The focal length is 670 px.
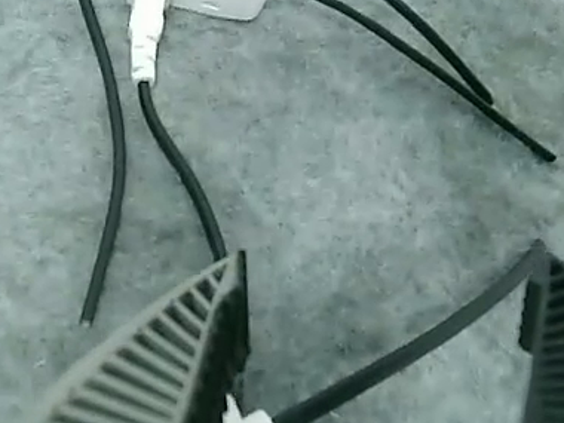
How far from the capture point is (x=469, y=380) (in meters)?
0.214

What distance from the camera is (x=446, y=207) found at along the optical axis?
0.244m

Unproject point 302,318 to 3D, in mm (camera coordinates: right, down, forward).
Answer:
(6, 32, 205)

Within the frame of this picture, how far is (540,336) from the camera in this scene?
0.104 metres

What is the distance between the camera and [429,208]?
24.1 cm

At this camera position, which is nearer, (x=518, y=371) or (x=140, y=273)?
(x=140, y=273)

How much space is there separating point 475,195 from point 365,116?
0.051 meters

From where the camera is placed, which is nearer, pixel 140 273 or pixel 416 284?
pixel 140 273

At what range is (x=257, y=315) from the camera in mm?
201

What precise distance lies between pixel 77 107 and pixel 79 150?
16mm

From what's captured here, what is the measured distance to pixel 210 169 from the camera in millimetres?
219

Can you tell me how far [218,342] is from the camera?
4.20 inches

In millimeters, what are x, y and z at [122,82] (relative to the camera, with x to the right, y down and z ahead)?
(-53, -43, 225)

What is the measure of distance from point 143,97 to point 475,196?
127mm

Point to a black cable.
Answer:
(407,348)

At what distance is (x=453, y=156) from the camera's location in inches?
10.11

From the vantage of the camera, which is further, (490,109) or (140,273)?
(490,109)

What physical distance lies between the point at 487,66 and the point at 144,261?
0.584 ft
